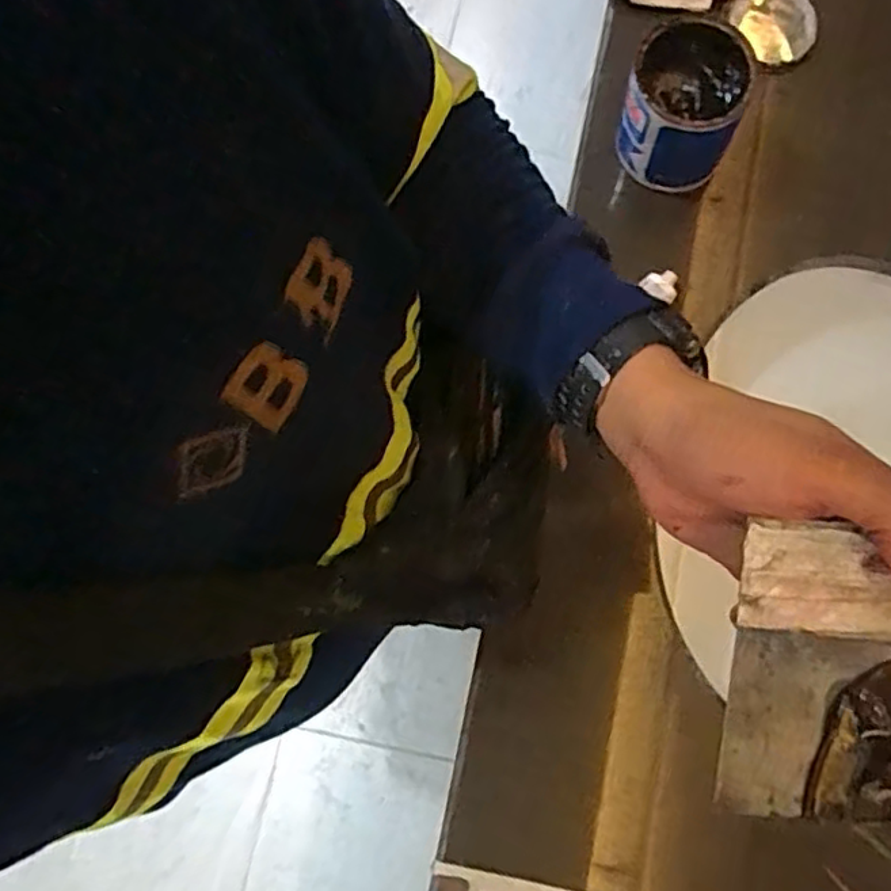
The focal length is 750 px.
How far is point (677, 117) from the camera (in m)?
0.617
